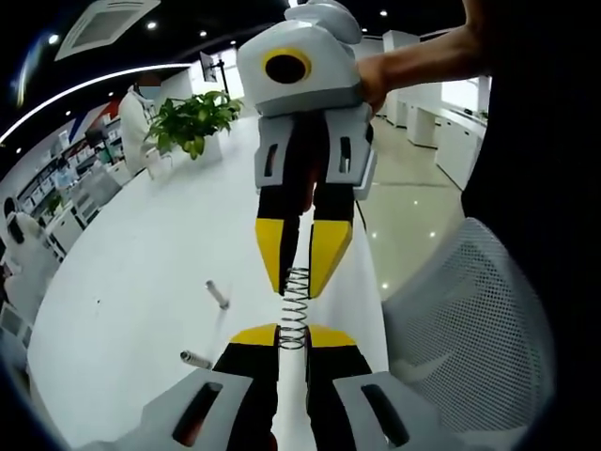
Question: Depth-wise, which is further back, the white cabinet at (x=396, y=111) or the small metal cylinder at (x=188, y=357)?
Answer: white cabinet

